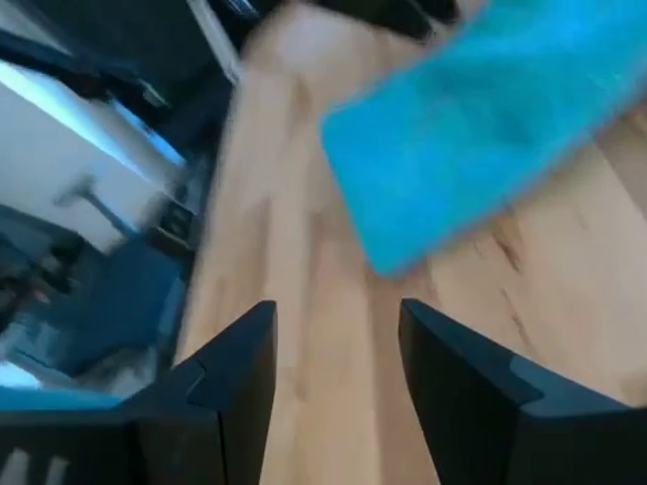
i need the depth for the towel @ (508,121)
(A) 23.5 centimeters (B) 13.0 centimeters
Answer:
A
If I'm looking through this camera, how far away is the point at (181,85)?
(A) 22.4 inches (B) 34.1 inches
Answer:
B
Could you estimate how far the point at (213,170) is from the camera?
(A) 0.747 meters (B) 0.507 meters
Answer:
B
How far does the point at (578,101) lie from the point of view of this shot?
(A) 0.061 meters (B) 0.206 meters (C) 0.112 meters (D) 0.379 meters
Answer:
B
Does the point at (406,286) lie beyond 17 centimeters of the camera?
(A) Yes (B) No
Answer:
A
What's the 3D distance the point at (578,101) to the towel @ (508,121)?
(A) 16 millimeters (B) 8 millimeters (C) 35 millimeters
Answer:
C
